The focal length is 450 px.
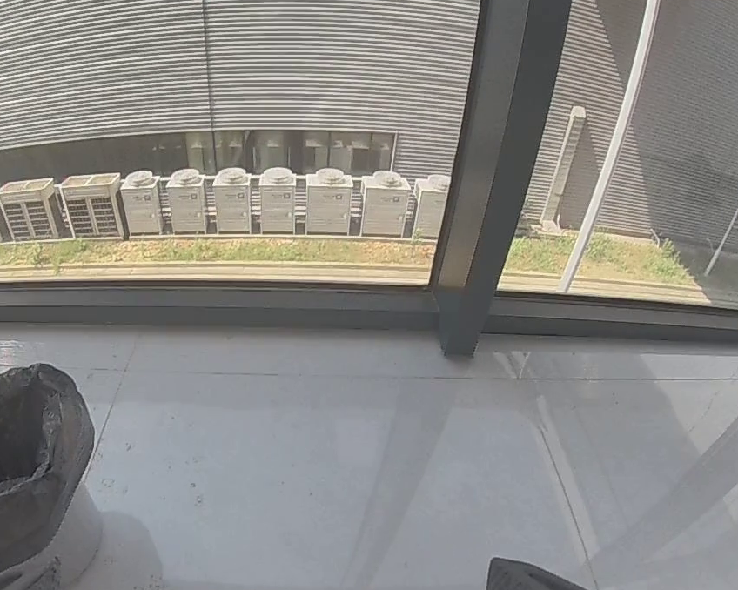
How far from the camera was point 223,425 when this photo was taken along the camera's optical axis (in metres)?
0.72

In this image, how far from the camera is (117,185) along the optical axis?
81.4 cm

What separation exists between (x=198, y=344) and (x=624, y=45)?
1.02 metres

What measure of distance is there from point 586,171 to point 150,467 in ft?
3.27

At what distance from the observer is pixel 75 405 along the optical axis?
45.4 cm

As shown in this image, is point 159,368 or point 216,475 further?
point 159,368

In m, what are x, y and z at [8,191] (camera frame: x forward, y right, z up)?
(0.768, -0.750, 0.247)

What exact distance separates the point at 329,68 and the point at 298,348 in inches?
20.93

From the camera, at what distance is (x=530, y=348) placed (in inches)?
39.46

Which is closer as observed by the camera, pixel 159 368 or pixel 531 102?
pixel 531 102

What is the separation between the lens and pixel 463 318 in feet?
2.93

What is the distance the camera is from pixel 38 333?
2.728ft

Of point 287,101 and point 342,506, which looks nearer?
point 342,506

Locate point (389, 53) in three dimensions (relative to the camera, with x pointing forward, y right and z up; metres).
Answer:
(0.757, 0.047, 0.418)

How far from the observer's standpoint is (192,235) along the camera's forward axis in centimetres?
89.9

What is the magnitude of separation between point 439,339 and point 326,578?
21.67 inches

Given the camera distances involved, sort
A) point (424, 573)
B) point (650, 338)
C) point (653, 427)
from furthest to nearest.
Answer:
point (650, 338) > point (653, 427) > point (424, 573)

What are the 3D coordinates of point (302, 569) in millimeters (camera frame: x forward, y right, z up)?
(545, -80, -373)

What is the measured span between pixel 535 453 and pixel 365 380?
339 millimetres

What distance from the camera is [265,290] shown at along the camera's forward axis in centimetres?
95.9

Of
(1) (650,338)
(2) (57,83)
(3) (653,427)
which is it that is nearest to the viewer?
(2) (57,83)

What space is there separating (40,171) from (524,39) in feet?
2.96

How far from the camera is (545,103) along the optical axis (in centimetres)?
66.6
